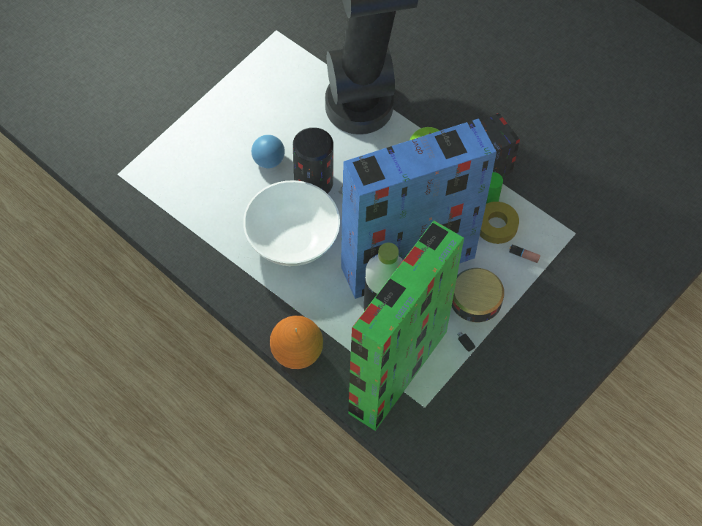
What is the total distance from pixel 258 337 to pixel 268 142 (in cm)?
33.9

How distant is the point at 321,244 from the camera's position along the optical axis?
7.029ft

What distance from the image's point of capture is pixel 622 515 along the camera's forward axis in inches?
101.89

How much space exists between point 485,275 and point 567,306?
0.473 ft

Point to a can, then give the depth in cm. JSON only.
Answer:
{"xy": [314, 158], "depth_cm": 209.5}

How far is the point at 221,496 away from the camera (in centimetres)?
259.3

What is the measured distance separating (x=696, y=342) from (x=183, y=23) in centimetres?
126.6

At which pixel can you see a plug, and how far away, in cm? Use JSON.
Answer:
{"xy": [466, 341], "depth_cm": 206.8}

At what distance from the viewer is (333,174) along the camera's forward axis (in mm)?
2181

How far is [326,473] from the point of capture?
262.0 cm

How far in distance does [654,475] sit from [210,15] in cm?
126.1

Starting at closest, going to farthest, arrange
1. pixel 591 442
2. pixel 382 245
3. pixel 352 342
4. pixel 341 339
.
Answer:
1. pixel 352 342
2. pixel 382 245
3. pixel 341 339
4. pixel 591 442

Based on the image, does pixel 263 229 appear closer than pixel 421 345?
No

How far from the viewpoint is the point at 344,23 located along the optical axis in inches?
93.91

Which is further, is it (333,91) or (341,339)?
(333,91)

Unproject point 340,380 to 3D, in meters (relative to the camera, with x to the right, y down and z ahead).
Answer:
(-0.017, 0.183, 2.041)

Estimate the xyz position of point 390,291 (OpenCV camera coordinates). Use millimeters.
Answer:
(53, 39, 1776)

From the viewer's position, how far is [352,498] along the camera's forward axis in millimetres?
2595

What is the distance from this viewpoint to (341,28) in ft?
7.806
